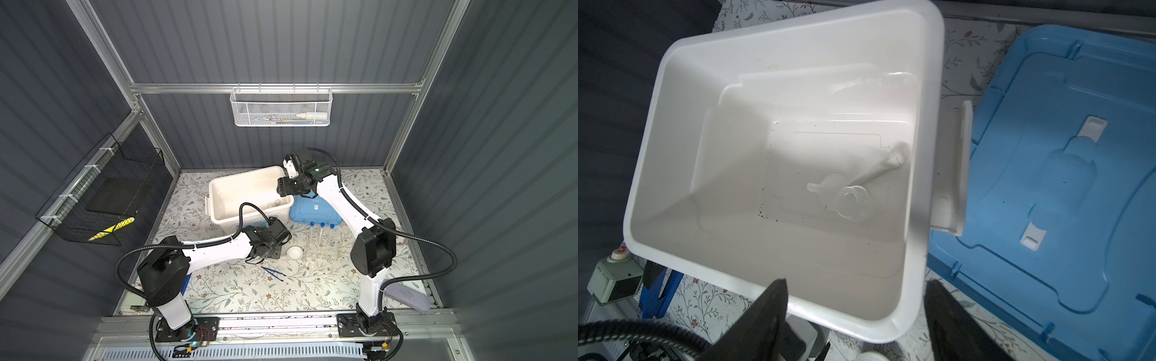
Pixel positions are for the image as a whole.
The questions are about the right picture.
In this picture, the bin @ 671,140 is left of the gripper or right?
Left

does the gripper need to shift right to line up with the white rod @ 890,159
Yes

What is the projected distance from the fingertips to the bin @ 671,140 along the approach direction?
19.1 centimeters

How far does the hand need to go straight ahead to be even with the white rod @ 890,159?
21.3 centimeters

